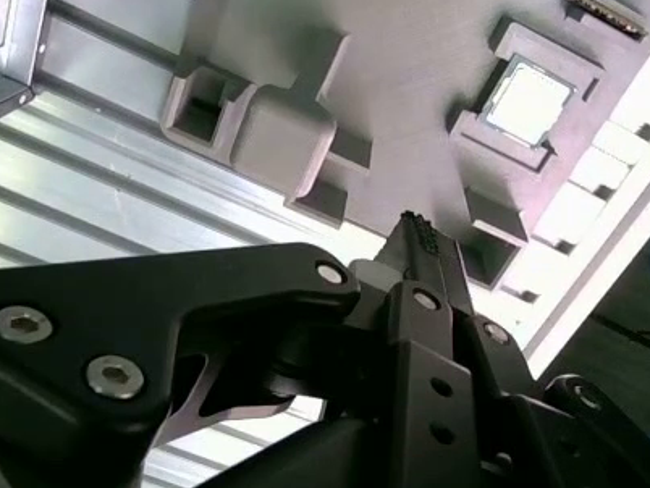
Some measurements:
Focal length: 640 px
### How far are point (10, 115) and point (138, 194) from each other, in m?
It's about 0.080m.

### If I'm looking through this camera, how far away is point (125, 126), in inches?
14.8in from the camera.

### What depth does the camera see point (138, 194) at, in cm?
I'd say 39.6cm.

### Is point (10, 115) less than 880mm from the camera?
yes

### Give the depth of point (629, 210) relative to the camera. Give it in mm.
Somewhere near 370mm.

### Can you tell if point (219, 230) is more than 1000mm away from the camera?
no

